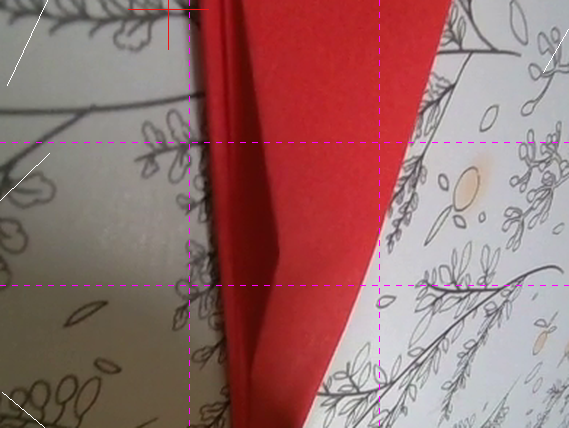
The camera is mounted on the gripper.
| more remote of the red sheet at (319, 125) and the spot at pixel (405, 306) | the spot at pixel (405, 306) |
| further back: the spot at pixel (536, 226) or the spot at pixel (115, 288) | the spot at pixel (536, 226) |
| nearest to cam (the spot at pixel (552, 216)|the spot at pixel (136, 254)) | the spot at pixel (136, 254) |
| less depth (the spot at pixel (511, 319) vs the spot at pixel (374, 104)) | the spot at pixel (374, 104) |
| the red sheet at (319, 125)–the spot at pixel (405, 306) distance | 50 millimetres |
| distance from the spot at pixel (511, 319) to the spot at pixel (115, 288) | 120 millimetres |
